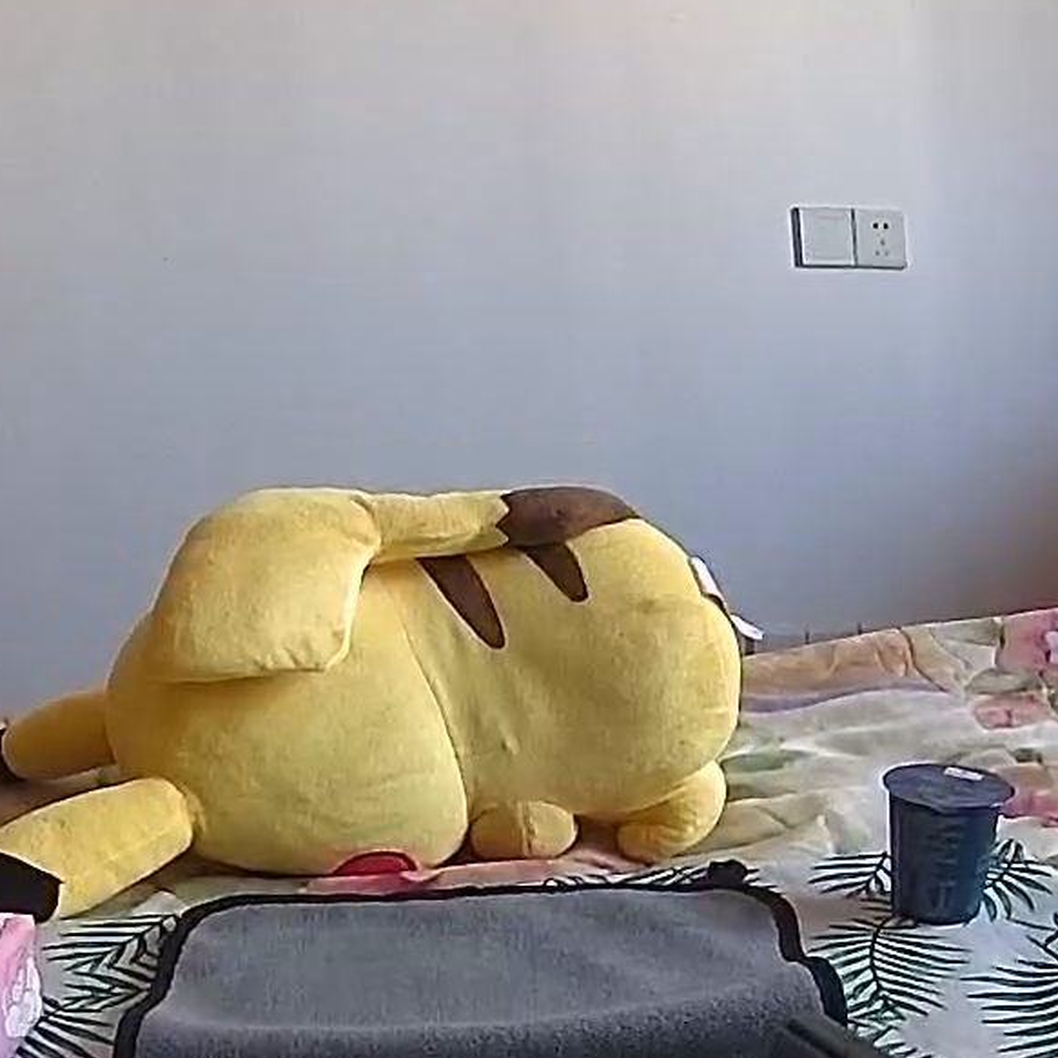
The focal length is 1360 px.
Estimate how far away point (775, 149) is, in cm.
169.5
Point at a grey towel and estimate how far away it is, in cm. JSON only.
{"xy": [507, 986], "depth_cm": 59.6}
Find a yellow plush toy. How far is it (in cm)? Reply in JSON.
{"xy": [345, 675], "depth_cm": 78.1}
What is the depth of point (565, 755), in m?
0.803
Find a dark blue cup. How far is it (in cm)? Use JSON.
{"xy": [940, 806], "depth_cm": 61.6}
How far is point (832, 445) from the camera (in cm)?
180.8
